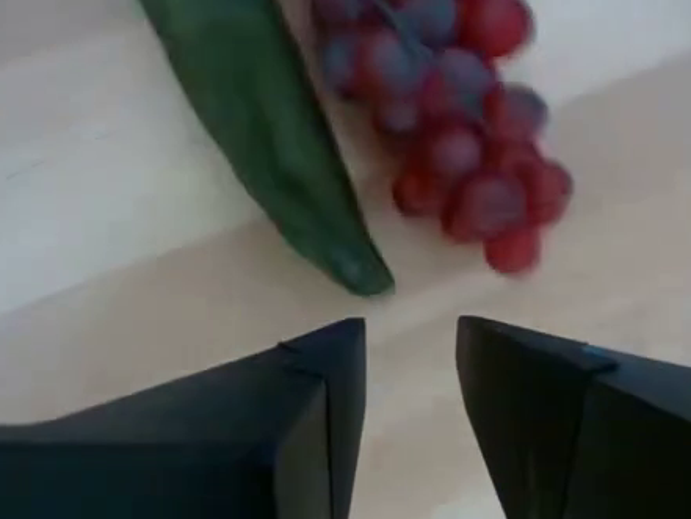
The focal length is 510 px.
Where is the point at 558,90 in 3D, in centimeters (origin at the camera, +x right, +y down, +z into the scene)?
(8.4, -6.7, 19.6)

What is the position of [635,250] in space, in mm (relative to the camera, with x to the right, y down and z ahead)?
(128, -4, 219)

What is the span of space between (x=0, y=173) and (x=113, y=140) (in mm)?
33

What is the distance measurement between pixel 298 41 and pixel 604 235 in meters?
0.148

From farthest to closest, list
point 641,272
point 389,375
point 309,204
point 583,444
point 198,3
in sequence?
1. point 641,272
2. point 389,375
3. point 309,204
4. point 198,3
5. point 583,444

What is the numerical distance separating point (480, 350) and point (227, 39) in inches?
4.17

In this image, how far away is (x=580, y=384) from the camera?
0.061 m

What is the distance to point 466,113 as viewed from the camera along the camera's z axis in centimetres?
14.5

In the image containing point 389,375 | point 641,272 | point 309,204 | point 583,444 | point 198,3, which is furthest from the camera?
point 641,272

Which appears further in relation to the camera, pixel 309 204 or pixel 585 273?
pixel 585 273

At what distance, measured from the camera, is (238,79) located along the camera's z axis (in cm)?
14.2

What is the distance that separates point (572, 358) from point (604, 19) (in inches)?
7.27

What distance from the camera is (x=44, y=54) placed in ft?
0.488

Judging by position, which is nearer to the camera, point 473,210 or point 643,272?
point 473,210

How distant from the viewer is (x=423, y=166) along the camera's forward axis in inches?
6.07

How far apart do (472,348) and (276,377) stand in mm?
46

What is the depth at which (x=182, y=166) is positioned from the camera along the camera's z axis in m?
0.164

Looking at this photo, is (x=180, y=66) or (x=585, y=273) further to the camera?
(x=585, y=273)

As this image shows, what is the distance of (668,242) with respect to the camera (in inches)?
8.78

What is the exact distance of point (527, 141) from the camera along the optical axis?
152 millimetres

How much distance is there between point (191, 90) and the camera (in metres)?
0.146

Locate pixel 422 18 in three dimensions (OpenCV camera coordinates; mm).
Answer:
(21, -65, 136)

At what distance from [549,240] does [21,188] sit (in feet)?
0.619
